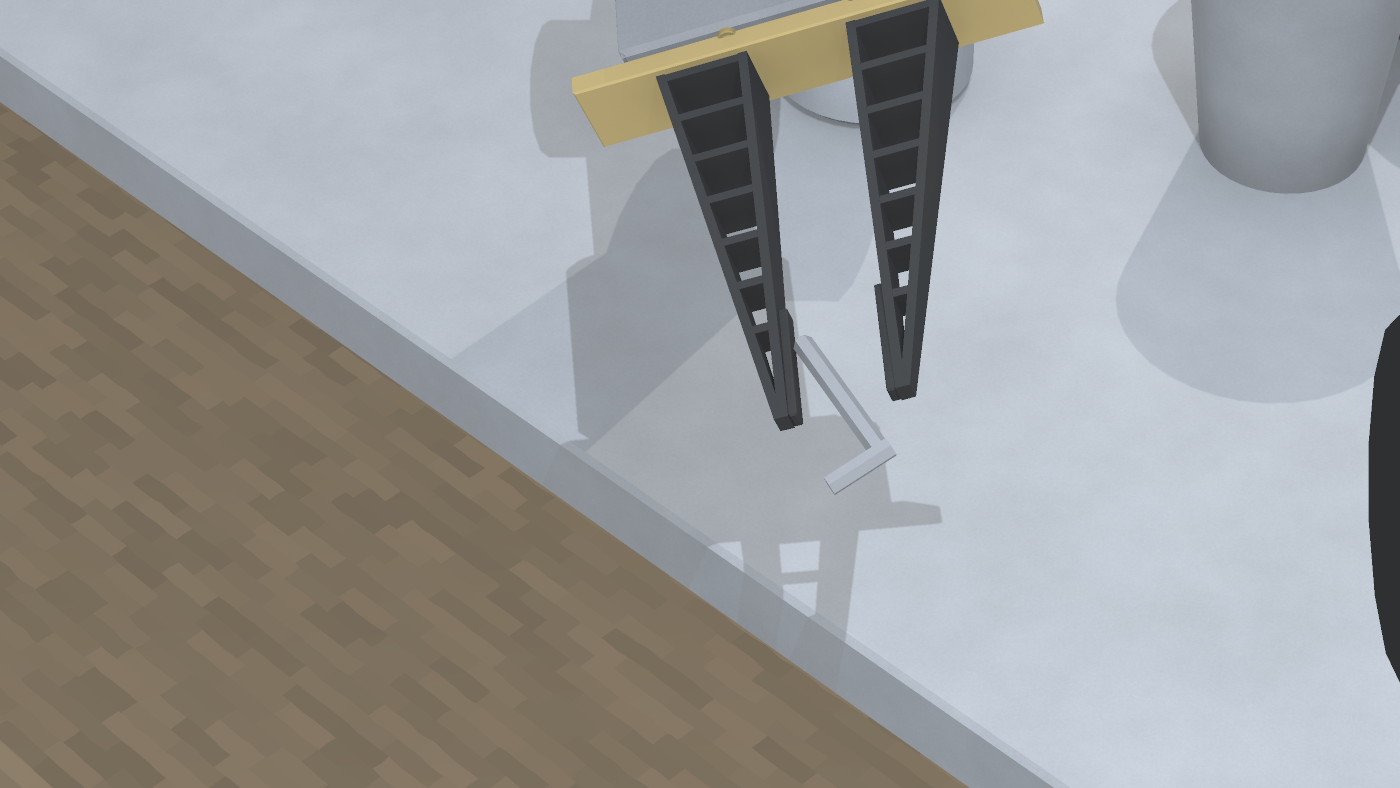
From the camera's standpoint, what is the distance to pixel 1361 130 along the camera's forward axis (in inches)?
43.84

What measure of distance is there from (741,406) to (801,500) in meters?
0.048

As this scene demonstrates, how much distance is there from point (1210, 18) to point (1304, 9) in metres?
0.039

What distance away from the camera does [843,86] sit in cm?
114.6

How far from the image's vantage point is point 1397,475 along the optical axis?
2.253 ft

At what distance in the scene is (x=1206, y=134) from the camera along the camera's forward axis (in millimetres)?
1131

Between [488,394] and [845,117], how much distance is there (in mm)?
181

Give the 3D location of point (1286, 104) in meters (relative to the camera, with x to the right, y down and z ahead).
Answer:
(0.199, -0.098, 1.092)

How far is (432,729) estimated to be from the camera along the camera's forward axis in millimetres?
1864

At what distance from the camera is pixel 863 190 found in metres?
1.134

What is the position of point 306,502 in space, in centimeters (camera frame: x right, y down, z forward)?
(-24.5, 6.8, 200.5)

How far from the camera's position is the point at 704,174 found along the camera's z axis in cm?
78.7

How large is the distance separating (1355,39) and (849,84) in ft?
0.592

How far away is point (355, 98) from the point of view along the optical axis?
46.56 inches

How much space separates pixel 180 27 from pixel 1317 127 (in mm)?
427

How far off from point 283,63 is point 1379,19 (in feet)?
1.321

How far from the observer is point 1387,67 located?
1.102 meters

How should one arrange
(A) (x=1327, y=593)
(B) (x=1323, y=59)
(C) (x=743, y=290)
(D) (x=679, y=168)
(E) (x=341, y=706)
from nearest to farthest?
1. (C) (x=743, y=290)
2. (A) (x=1327, y=593)
3. (B) (x=1323, y=59)
4. (D) (x=679, y=168)
5. (E) (x=341, y=706)

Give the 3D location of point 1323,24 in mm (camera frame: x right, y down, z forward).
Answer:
(206, -122, 1063)

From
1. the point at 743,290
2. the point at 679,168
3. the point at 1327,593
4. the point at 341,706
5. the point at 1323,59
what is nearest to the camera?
the point at 743,290

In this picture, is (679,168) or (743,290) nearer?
(743,290)

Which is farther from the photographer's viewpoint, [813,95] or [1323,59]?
[813,95]

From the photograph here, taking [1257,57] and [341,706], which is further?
[341,706]
